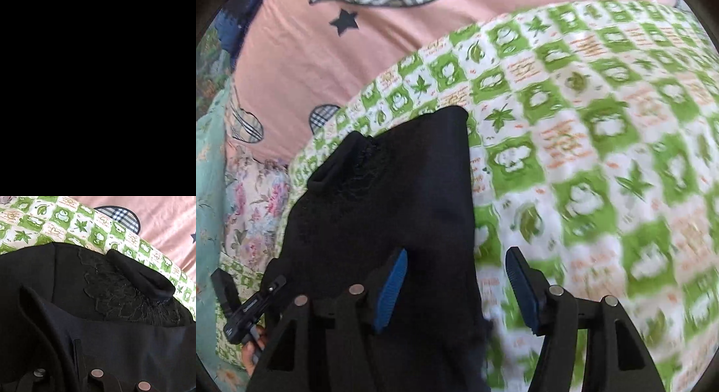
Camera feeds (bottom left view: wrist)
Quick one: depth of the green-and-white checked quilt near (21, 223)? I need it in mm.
197mm
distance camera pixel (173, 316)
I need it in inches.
12.1in
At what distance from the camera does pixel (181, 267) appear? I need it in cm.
41.3cm
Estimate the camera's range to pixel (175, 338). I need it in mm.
275mm
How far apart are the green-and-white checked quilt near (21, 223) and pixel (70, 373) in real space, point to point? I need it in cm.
22.0cm
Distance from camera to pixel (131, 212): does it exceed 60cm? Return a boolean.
False
